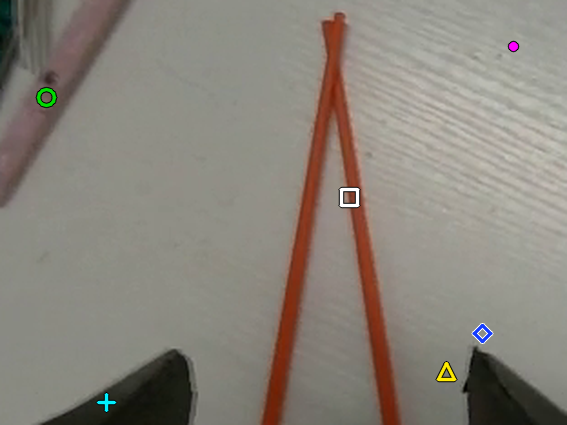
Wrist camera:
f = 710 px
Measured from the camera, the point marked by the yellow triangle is 0.250 metres away.
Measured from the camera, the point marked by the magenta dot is 0.253 metres away.
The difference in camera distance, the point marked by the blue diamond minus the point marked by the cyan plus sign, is 0.139 metres.
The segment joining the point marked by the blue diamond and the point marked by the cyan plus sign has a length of 0.171 metres.
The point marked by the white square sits 0.264 metres from the camera.
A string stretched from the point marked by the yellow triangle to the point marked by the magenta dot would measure 0.119 metres.
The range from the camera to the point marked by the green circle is 0.295 metres.
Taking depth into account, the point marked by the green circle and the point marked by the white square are 0.127 metres apart.
